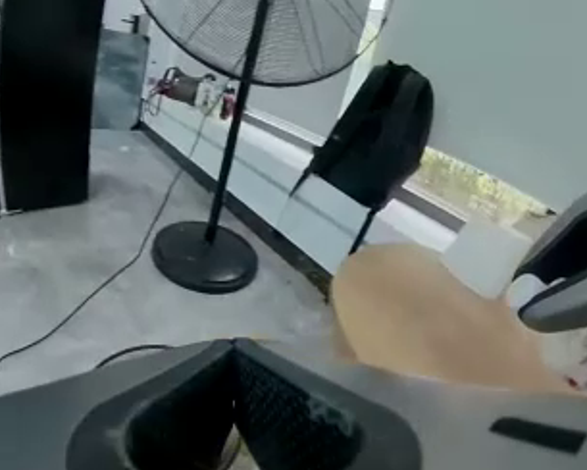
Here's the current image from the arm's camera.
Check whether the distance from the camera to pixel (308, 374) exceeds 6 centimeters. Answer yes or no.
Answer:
yes
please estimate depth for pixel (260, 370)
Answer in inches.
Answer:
3.6 inches
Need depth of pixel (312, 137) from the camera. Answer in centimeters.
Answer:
129.9 centimeters
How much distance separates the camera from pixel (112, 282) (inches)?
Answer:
31.1 inches
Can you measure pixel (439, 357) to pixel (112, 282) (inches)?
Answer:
33.7 inches
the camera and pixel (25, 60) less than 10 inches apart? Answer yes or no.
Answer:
no
